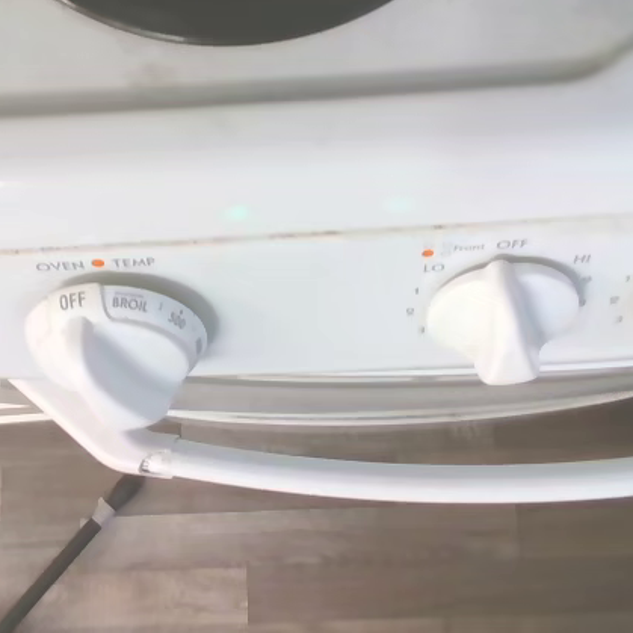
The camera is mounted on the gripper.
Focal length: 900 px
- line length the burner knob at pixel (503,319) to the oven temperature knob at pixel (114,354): 0.125 m
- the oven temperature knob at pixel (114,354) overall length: 0.054 m
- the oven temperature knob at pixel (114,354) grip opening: 0.038 m
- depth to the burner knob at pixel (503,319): 0.289 m
